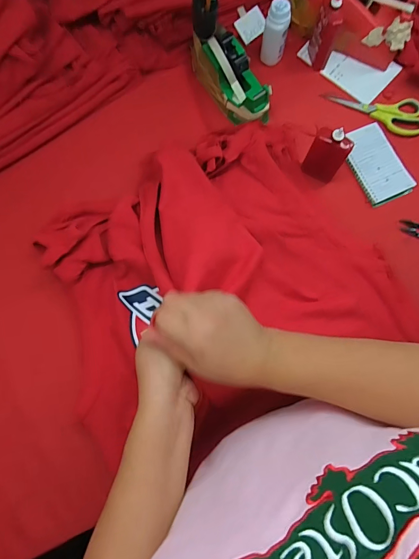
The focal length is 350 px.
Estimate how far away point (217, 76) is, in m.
0.57
